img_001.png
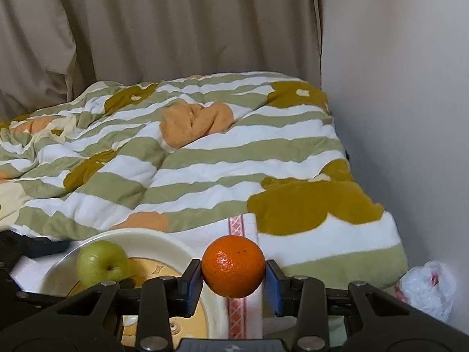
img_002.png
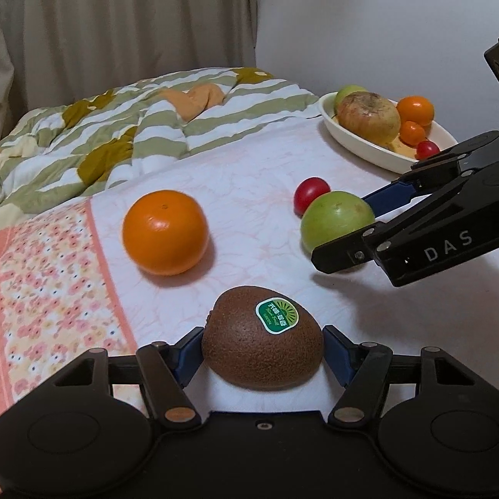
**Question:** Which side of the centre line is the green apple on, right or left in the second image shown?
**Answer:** right

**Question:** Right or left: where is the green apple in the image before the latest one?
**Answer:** left

